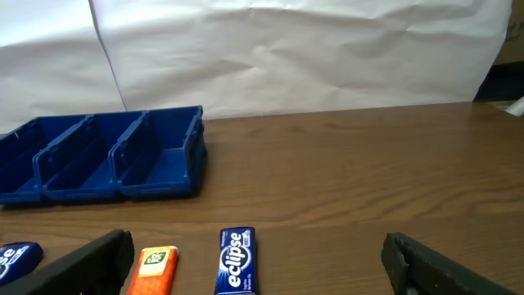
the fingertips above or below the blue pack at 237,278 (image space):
above
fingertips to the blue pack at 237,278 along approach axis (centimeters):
8.7
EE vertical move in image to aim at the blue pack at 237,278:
down
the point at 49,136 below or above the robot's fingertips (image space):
above
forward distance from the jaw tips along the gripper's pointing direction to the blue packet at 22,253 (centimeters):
12.0
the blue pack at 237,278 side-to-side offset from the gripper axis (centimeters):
2.3 left
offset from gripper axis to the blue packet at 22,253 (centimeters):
25.6 left, 15.8 down
